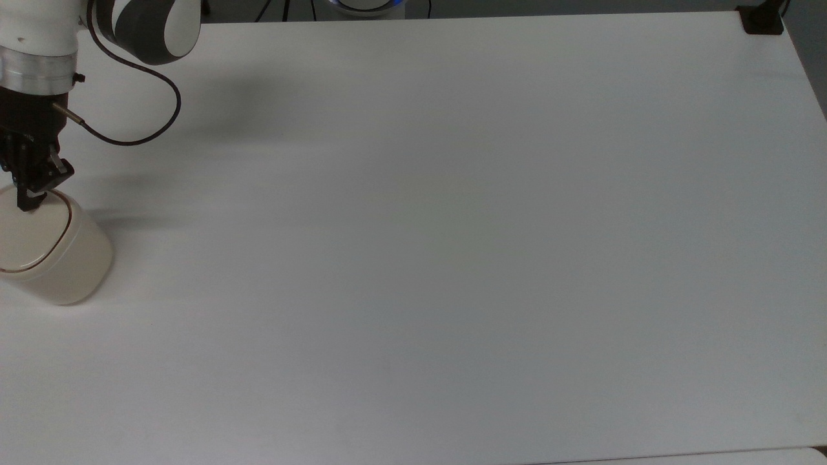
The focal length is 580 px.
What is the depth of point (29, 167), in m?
0.71
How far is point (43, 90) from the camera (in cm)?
63.8
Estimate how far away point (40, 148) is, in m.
0.68
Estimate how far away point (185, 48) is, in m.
0.68
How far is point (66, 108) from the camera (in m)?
0.69
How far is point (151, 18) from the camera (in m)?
0.63
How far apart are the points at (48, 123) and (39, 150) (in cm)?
3.9
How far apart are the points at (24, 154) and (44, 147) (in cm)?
2.8
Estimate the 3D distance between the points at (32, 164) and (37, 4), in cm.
20.6
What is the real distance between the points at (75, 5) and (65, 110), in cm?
13.2
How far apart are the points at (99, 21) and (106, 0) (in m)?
0.03
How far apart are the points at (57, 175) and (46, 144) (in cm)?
3.7
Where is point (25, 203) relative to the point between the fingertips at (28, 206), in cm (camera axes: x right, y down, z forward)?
0.6, -0.3, -1.5
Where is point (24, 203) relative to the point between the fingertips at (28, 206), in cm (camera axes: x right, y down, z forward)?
0.6, -0.3, -1.7
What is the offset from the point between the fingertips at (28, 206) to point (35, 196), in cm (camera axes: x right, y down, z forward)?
2.0, -1.2, -1.6
